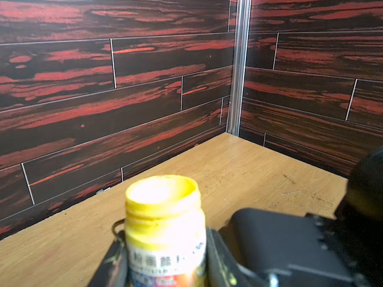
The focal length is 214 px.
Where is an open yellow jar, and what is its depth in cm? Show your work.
Position in the image: (165, 215)
Endpoints: (126, 241), (205, 235)
Size in pixels = √((205 − 126)² + (241 − 235)²) = 79 px
Real size ≈ 2.9 cm
Distance from the camera = focal length × real size ÷ size in pixels = 214 × 2.9 ÷ 79 = 7.9 cm
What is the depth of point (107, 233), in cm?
46.0
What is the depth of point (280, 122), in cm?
74.9
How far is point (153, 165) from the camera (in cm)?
69.6
